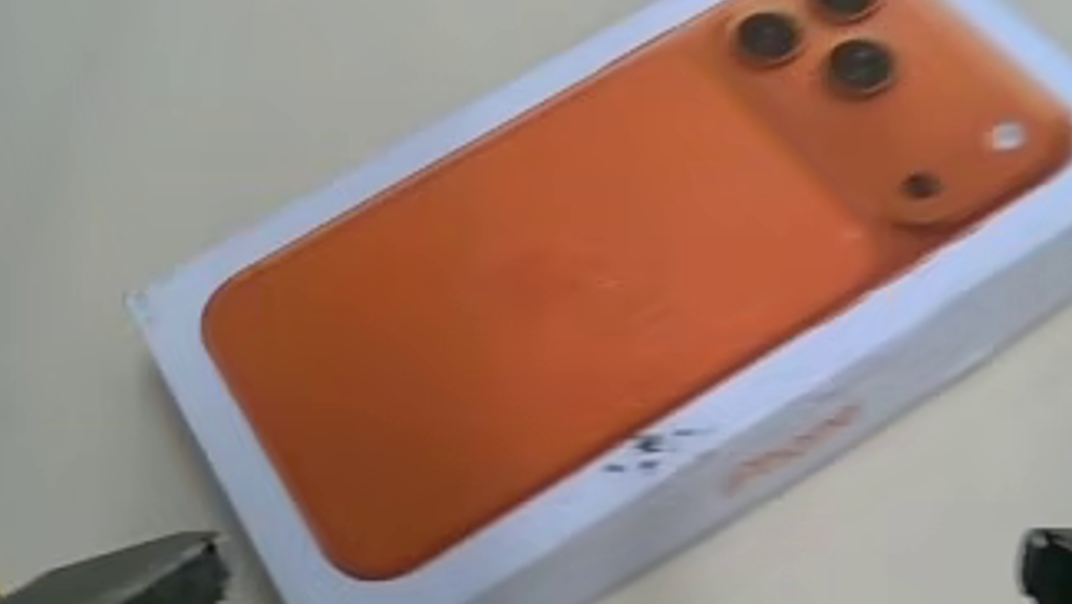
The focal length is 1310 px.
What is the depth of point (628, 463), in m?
0.200
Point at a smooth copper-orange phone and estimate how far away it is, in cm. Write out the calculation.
Location: (552, 285)
Opposite edges: (270, 454), (977, 30)
Size in pixels = √((977 − 270)² + (454 − 30)²) = 824 px
True size ≈ 14.5 cm
Depth = focal length × true size ÷ size in pixels = 1310 × 14.5 ÷ 824 = 23.1 cm
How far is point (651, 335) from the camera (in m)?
0.211
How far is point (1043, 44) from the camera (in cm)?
22.9
